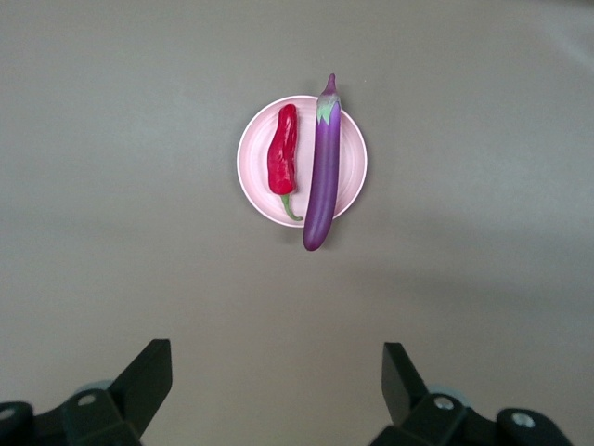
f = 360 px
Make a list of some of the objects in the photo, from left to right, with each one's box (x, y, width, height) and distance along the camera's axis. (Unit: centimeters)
pink plate: [237, 96, 131, 132], 55.6 cm
red chili pepper: [267, 104, 36, 117], 53.2 cm
purple eggplant: [303, 73, 39, 178], 52.2 cm

